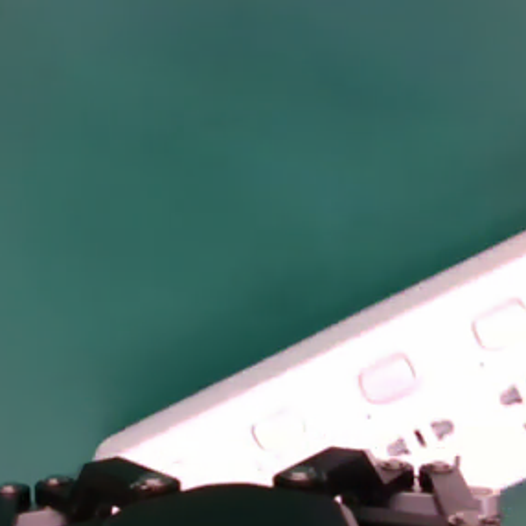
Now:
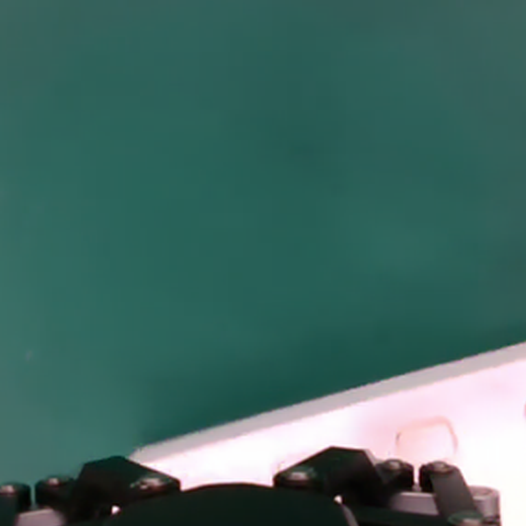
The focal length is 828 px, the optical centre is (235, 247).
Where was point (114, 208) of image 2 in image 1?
[39, 207]
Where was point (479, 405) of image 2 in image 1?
[430, 333]
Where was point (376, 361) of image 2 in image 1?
[324, 307]
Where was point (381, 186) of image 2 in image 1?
[302, 141]
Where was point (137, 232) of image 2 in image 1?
[67, 227]
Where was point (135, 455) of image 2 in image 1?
[109, 441]
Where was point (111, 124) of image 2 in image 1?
[17, 122]
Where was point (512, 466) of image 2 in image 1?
[467, 382]
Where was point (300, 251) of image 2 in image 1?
[234, 216]
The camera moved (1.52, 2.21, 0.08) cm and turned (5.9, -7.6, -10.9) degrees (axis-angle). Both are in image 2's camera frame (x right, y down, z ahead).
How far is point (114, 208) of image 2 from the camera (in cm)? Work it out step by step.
In image 1: (39, 207)
Lens distortion: small
With the camera's turn undone = (39, 207) rotated by (-5.9, 7.6, 10.9) degrees = (155, 267)
Shift in y = 267 - 208 = 59 px
Pixels from centre = 267 - 247 = 20 px
Depth = (focal length * move down - pixels from centre * move ahead) / shift = (828 * 2.21 - 20 * 0.08) / 59 = (1829.88 - 1.6) / 59 = 1828.28 / 59 = 31.0 cm
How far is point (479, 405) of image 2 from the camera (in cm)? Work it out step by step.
In image 1: (430, 333)
Lens distortion: small
With the camera's turn undone = (430, 333) rotated by (-5.9, 7.6, 10.9) degrees = (525, 474)
Shift in y = 474 - 405 = 69 px
Pixels from centre = 474 - 247 = 227 px
Depth = (focal length * move down - pixels from centre * move ahead) / shift = (828 * 2.21 - 227 * 0.08) / 69 = (1829.88 - 18.16) / 69 = 1811.72 / 69 = 26.3 cm
